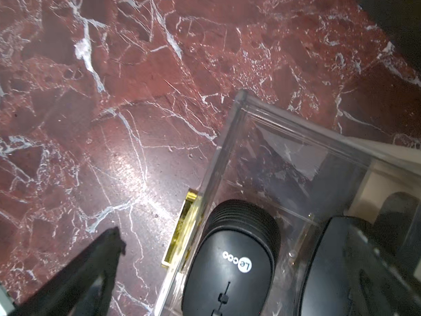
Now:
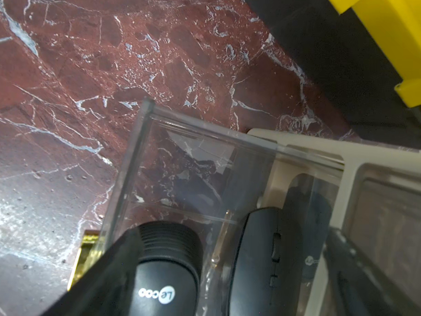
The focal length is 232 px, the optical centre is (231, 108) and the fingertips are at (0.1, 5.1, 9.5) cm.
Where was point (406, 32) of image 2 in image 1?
out of view
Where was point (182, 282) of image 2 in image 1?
[259, 259]
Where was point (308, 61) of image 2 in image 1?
out of view
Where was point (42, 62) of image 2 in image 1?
[183, 64]
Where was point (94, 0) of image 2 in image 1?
[222, 15]
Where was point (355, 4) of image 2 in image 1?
out of view
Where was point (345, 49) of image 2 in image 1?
out of view
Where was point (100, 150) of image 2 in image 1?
[215, 138]
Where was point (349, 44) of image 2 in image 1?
out of view
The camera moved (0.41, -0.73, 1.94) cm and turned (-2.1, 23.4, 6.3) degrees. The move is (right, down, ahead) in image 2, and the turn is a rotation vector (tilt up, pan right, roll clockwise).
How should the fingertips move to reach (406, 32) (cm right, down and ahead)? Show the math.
Same point in image 1: out of view, so can't triangulate
Estimated depth ≈ 16.4 cm
Right of the camera ≈ 12.4 cm
Down from the camera ≈ -5.0 cm
From the fingertips = (right, down, depth) − fingertips = (12.4, -5.0, 16.4) − (0.1, 5.1, 9.5) = (12.3, -10.1, 6.9) cm
Is that point where the fingertips would close? no
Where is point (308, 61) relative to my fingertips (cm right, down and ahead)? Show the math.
Same point in image 1: out of view, so can't triangulate
Estimated depth ≈ 28.6 cm
Right of the camera ≈ 9.5 cm
Down from the camera ≈ -5.4 cm
From the fingertips = (right, down, depth) − fingertips = (9.5, -5.4, 28.6) − (0.1, 5.1, 9.5) = (9.4, -10.5, 19.1) cm
Is that point where the fingertips would close? no
